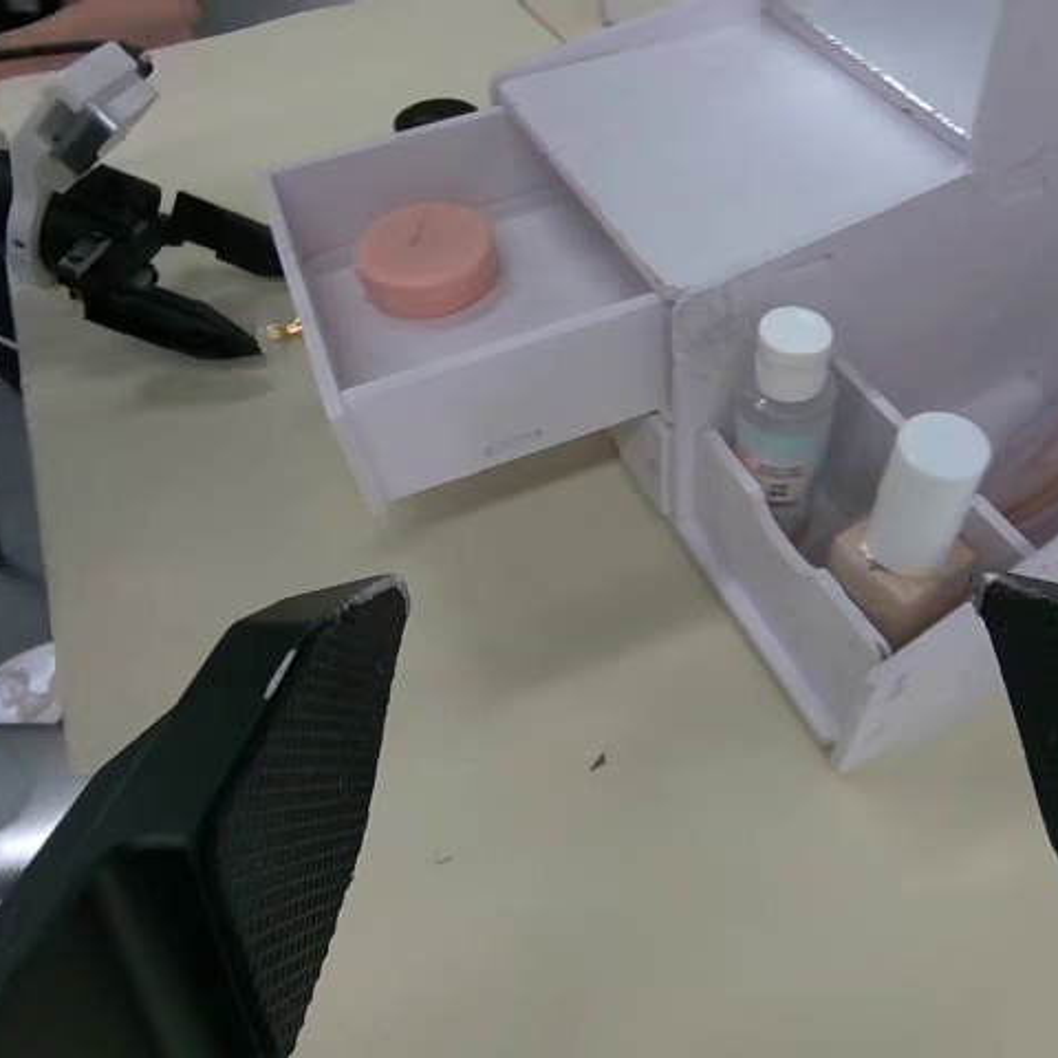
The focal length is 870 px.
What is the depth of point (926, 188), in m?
0.275
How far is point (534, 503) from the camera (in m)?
0.366
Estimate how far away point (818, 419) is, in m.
0.271
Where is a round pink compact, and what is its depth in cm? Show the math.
Position in the image: (426, 263)
Edge pixels: (358, 261), (497, 261)
Size in pixels = 497 − 358 = 139 px
Actual size ≈ 5.2 cm
Depth = focal length × actual size ÷ size in pixels = 870 × 5.2 ÷ 139 = 32.5 cm
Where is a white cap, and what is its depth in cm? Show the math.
Position in the image: (792, 336)
Edge pixels: (794, 307), (794, 402)
Size in pixels = 402 − 307 = 95 px
Actual size ≈ 2.8 cm
Depth = focal length × actual size ÷ size in pixels = 870 × 2.8 ÷ 95 = 25.6 cm
